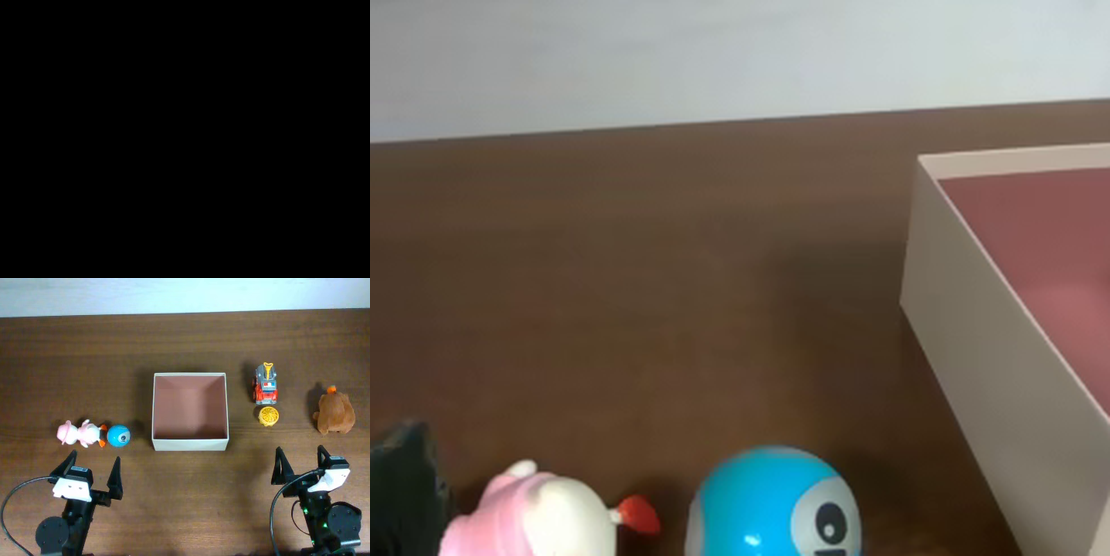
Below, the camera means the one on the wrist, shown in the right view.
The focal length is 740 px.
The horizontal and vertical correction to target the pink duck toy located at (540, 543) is 81 mm to the left and 125 mm down.
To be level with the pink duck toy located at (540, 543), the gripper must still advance 86 mm.
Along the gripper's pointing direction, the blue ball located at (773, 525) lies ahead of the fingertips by 87 mm.
